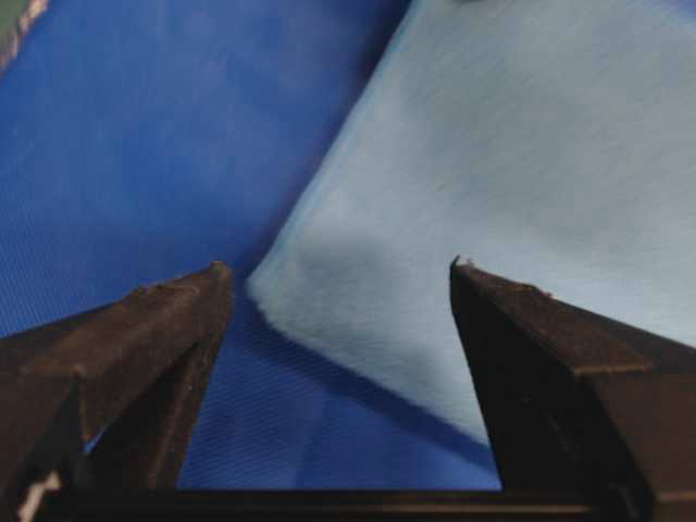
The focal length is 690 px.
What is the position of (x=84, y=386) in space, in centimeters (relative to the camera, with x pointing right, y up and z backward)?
(-3.3, -1.7, -9.2)

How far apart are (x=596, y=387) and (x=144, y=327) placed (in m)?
0.069

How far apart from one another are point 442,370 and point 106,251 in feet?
0.305

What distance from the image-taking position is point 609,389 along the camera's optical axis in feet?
0.296

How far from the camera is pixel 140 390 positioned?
111mm

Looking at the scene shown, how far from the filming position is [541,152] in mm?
185

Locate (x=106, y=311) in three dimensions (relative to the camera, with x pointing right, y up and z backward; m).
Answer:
(-0.040, -0.010, -0.121)

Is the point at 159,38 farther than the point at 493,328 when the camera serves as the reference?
Yes

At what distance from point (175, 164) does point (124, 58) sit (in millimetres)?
41

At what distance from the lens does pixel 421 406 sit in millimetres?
164

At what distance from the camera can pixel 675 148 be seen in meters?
0.181

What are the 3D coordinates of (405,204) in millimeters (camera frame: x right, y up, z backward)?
(18, 14, -183)

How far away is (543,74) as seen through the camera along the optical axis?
0.633ft

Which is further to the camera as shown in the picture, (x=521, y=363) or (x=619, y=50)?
(x=619, y=50)

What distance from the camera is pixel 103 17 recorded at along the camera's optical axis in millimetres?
213

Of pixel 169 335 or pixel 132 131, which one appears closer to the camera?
pixel 169 335

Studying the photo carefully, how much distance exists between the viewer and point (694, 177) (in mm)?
178

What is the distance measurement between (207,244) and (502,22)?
106 millimetres

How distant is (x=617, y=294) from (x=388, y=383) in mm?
61

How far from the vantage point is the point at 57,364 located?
0.314 ft

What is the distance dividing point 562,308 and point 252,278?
0.082 metres
